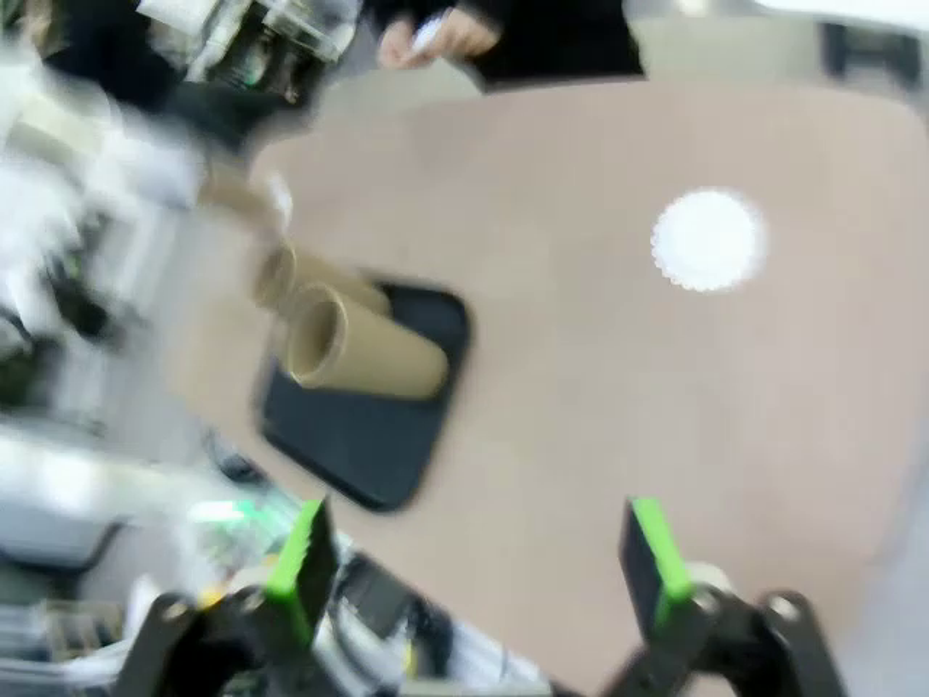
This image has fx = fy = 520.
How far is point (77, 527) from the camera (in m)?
3.341
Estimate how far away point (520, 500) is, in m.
0.479
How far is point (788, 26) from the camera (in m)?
1.152
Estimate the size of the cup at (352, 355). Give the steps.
Actual span ≈ 16.5 cm
Edges: (288, 321), (428, 396)
Apparent span = √((428 - 288)² + (396 - 321)²) = 159 px
